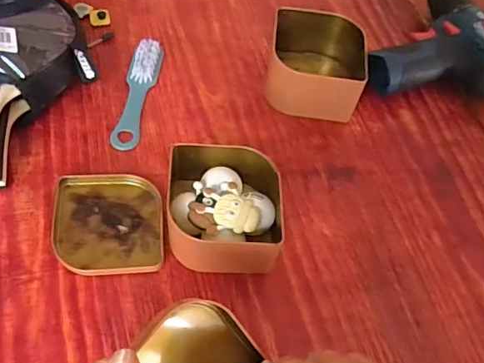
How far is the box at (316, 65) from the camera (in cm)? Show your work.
Opposite edges: (314, 9), (314, 119)
Actual span across the view: about 11.8 cm
Span in pixels = 119 - 9 = 110 px
Focal length: about 500 px
Distance = focal length * actual span / span in pixels = 500 * 11.8 / 110 = 53.6 cm
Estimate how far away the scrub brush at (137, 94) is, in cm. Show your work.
Opposite edges: (152, 39), (121, 151)
Actual span across the view: about 12.7 cm
Span in pixels = sqrt((152 - 121)^2 + (151 - 39)^2) = 116 px
Distance = focal length * actual span / span in pixels = 500 * 12.7 / 116 = 54.7 cm
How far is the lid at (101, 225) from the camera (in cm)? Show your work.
Opposite edges: (52, 225), (163, 225)
Actual span across the view: about 10.4 cm
Span in pixels = 163 - 52 = 111 px
Distance = focal length * actual span / span in pixels = 500 * 10.4 / 111 = 46.8 cm
